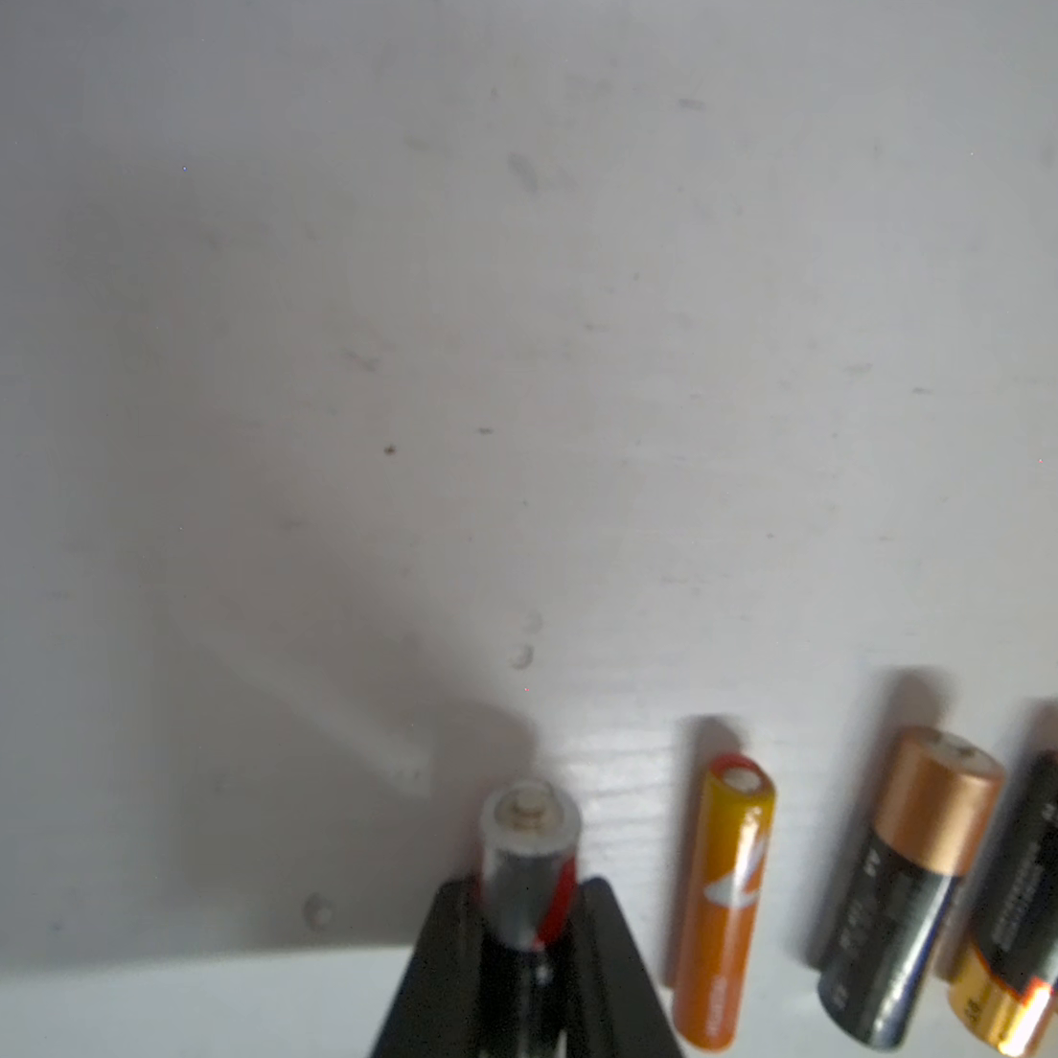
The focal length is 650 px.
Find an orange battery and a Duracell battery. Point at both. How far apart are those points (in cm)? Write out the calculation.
Orange battery: at (738, 788), depth ≈ 9.4 cm
Duracell battery: at (942, 784), depth ≈ 9.7 cm
Gap in the image plane ≈ 3.2 cm
Depth gap = 9.7 - 9.4 = 0.3 cm
Total distance = √(gap in the image plane² + depth gap²) = √(3.2² + 0.3²) = 3.2 cm
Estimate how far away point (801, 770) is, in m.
0.104
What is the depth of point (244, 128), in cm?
6.6
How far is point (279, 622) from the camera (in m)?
0.080
